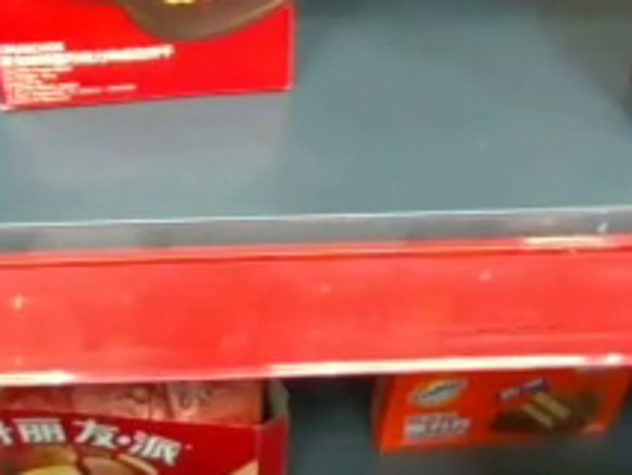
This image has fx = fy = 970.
what is distance of the surface at column 591, row 301 to the camera
(A) 11.5 inches (B) 23.6 inches
(A) 11.5 inches
Tell me the distance from the camera to the surface at column 327, row 54.
(A) 13.3 inches (B) 3.3 inches (C) 26.6 inches (D) 6.6 inches
(A) 13.3 inches
Camera distance of the surface at column 143, row 105?
(A) 26.1 inches (B) 119.4 inches (C) 55.9 inches (D) 12.2 inches
(D) 12.2 inches
For this image, determine the depth of the surface at column 176, row 265.
(A) 19.7 inches (B) 10.7 inches
(B) 10.7 inches
